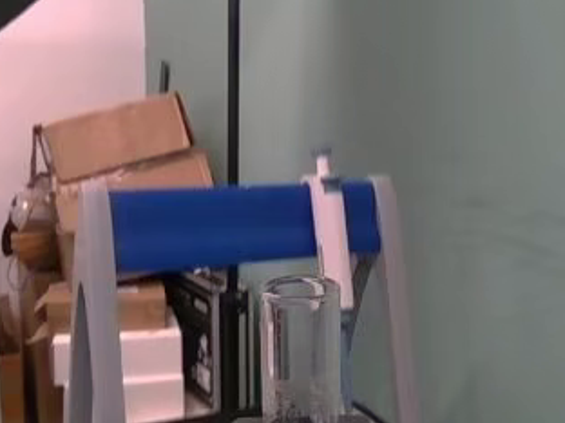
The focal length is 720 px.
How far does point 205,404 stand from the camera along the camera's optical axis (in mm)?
1791

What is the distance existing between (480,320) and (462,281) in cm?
6.6

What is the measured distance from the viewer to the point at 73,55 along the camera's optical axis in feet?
8.59

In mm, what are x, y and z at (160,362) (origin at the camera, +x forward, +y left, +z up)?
(1767, 303, -373)

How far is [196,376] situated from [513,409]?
99.0cm

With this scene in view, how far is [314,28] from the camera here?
4.796 feet

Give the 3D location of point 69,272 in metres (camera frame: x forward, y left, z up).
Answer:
(1.832, 0.551, -0.156)

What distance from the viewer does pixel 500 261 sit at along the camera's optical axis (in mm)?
1017

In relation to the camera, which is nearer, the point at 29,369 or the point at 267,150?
the point at 267,150

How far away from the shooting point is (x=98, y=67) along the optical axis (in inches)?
104.69

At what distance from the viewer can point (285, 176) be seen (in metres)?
1.63

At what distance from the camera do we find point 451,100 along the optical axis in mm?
1087

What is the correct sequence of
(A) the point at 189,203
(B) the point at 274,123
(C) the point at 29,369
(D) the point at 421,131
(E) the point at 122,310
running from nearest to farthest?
(A) the point at 189,203, (D) the point at 421,131, (B) the point at 274,123, (E) the point at 122,310, (C) the point at 29,369

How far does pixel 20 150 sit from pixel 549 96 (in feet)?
6.98

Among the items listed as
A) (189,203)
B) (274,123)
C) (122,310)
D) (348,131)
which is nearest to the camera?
(189,203)

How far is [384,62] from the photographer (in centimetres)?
124.3

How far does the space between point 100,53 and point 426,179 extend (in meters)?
1.84

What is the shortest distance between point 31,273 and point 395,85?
137.6 cm

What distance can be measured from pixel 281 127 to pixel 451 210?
62.4 cm

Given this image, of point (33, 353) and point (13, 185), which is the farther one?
point (13, 185)

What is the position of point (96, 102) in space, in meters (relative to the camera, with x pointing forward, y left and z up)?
(2.673, 0.705, 0.417)

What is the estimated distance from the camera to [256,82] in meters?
1.75

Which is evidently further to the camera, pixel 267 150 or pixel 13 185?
pixel 13 185
